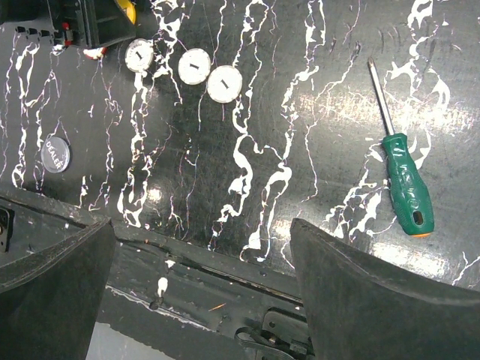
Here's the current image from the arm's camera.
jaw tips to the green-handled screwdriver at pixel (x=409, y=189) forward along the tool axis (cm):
8.3
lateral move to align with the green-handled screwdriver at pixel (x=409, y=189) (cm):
17.1 right
